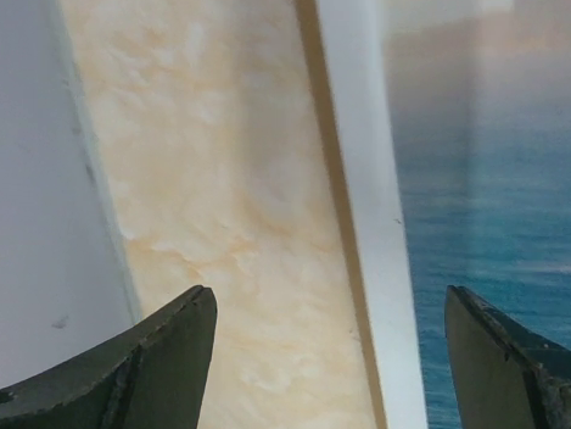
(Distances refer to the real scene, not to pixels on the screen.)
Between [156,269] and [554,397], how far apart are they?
18.6 centimetres

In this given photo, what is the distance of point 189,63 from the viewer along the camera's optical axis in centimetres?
18.4

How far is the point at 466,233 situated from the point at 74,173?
0.214 meters

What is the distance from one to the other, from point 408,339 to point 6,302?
19.0 cm

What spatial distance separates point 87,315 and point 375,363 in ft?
0.589

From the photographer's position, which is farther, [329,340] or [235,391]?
[235,391]

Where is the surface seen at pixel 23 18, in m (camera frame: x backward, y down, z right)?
(-0.256, -0.091, -0.121)

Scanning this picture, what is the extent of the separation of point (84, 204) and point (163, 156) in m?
0.113

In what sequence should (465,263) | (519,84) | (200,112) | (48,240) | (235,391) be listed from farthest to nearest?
(48,240)
(235,391)
(200,112)
(465,263)
(519,84)

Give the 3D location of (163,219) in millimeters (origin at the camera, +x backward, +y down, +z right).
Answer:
(-219, 2, -49)

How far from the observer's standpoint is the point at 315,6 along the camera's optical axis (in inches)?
6.15

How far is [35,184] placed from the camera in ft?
0.882

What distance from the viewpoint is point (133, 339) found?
101 millimetres

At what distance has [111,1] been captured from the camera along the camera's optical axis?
0.617ft

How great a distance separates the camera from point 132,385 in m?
0.086

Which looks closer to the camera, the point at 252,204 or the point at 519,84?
the point at 519,84

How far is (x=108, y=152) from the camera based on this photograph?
0.216m

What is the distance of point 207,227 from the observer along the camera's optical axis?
0.209m

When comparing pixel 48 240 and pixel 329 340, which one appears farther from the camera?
pixel 48 240

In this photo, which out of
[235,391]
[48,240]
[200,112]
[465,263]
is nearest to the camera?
[465,263]

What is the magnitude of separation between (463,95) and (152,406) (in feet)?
0.371

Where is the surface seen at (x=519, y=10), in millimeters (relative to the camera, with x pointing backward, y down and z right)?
(-132, -53, 60)

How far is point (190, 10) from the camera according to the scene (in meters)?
0.175
